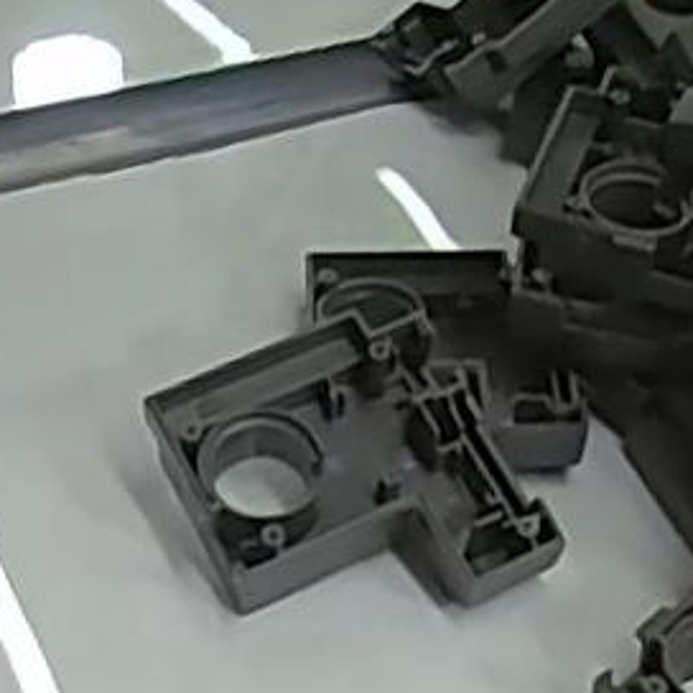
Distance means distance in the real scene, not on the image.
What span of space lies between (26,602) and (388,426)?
4.05 inches

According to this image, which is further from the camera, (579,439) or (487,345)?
(487,345)

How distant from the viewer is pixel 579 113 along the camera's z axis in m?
0.448

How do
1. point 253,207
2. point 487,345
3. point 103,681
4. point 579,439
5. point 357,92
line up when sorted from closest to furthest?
point 103,681
point 579,439
point 487,345
point 253,207
point 357,92

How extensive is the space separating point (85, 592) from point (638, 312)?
0.168m

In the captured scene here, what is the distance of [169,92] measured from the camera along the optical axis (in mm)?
600

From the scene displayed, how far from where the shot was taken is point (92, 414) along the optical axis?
1.482 feet

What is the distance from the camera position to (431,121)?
57.3 cm

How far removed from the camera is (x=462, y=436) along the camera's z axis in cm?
40.5

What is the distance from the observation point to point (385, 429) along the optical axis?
423 millimetres

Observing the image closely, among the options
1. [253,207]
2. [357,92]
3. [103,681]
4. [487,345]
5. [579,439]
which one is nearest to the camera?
[103,681]

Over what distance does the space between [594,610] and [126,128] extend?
0.908 feet

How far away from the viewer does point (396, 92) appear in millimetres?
610

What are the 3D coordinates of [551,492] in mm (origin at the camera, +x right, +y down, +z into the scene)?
(55, 39, 428)

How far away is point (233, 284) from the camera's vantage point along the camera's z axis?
50.5cm

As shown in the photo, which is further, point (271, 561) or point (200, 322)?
point (200, 322)

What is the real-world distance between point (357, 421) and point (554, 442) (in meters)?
0.052

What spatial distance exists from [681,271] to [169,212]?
0.635 ft

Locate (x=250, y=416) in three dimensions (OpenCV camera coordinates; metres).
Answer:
(-0.024, 0.018, 0.403)

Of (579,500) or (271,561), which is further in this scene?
(579,500)

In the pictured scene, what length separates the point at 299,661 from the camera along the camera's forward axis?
0.379m

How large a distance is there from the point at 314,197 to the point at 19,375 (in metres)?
0.130

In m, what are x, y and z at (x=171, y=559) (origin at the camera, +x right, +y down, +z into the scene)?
(-0.043, 0.053, 0.397)
